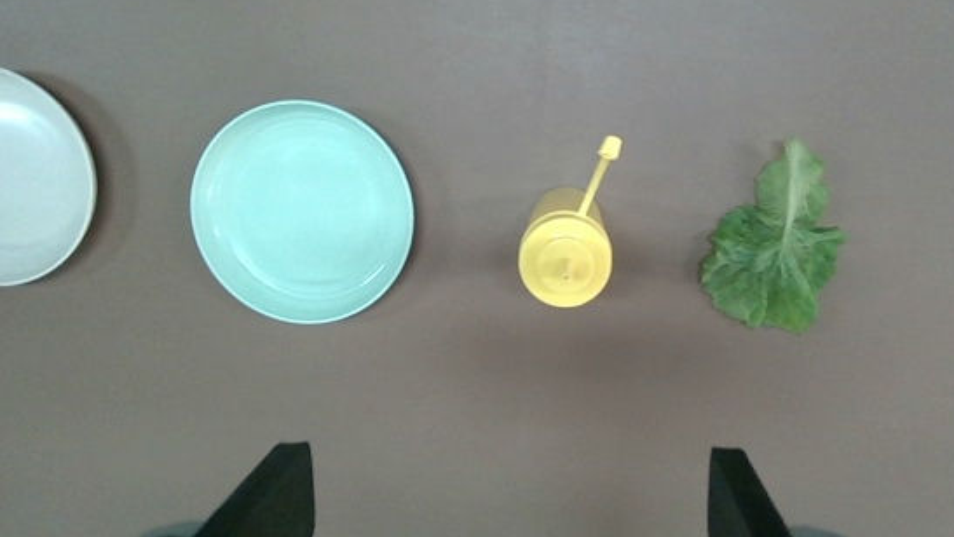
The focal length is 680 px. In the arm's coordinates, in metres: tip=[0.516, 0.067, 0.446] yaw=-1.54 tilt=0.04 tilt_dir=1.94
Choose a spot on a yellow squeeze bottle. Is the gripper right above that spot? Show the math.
Yellow squeeze bottle: pixel (564, 246)
Where the gripper would land: (557, 256)
Gap right in the image ≈ 0.005 m
Gap up in the image ≈ 0.006 m
Image right, in the arm's axes = (cos(yaw), sin(yaw)) = (cos(-1.54), sin(-1.54)) = (0.031, -1.000)
Image up, in the arm's axes = (-sin(yaw), cos(yaw)) = (1.000, 0.031)
Move = gap right × image right + gap up × image up = 0.005 × (0.031, -1.000) + 0.006 × (1.000, 0.031) = (0.006, -0.005) m
Goal = tip + move = (0.516, 0.067) + (0.006, -0.005) = (0.522, 0.062) m
Length of the move = √(0.006² + (-0.005)²) = 0.008 m
Lined up (within 0.02 m)? 0.008 < 0.02, so yes
